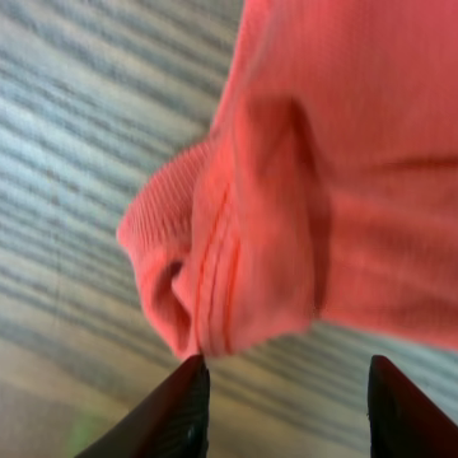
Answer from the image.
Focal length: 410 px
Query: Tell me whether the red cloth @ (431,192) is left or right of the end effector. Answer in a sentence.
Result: To line up with the red cloth, the gripper must shift right.
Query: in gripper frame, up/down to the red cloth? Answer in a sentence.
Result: On the wrist cam picture, the red cloth is away from where the fingers aim, vertically, by 33 mm up.
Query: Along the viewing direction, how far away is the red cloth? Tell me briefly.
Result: The scene depth at the red cloth is 108 mm.
